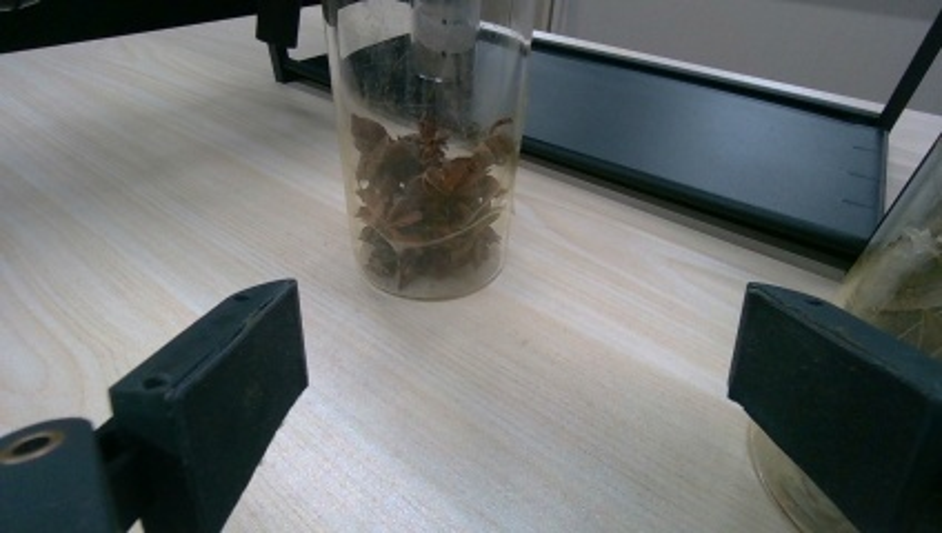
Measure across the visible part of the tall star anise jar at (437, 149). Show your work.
Real size ~ 6.0 cm
Edge pixels: (343, 149), (518, 149)
Size in pixels = 518 - 343 = 175 px
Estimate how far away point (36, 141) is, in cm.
27.4
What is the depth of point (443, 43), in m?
0.14
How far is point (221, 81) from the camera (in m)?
0.37
